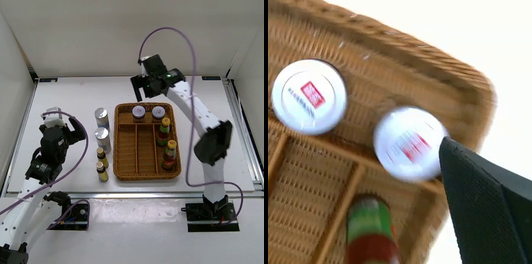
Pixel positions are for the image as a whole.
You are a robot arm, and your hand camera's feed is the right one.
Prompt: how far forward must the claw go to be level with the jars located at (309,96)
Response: 84 millimeters

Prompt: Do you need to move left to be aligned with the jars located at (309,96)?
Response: Yes

